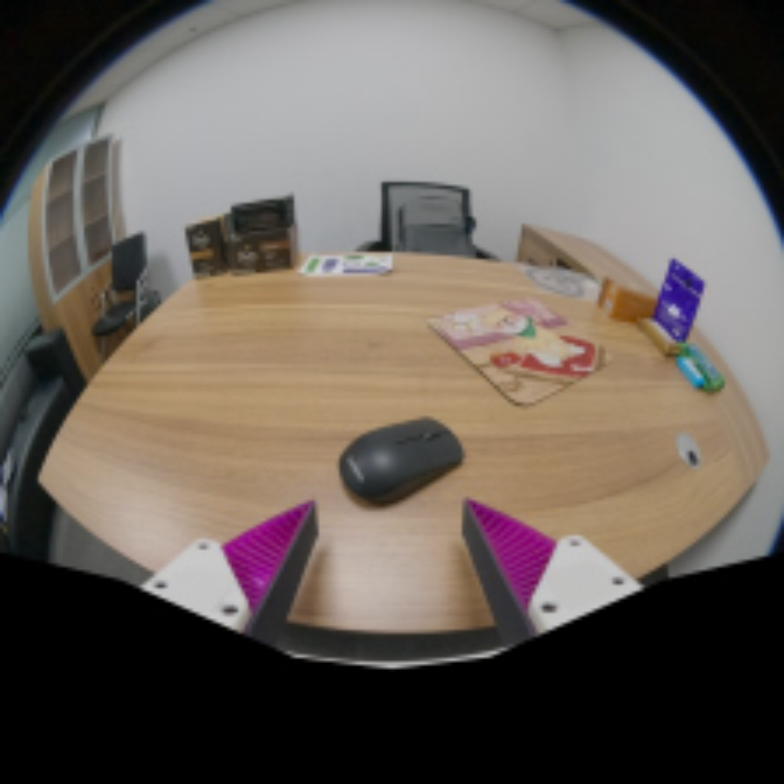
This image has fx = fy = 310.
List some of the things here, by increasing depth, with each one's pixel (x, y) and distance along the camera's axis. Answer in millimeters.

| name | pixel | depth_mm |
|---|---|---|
| black computer mouse | [390, 463] | 230 |
| colorful mouse pad | [516, 344] | 413 |
| orange box | [617, 302] | 504 |
| black cardboard box | [204, 239] | 549 |
| black cardboard box | [257, 250] | 575 |
| black chair | [439, 218] | 1167 |

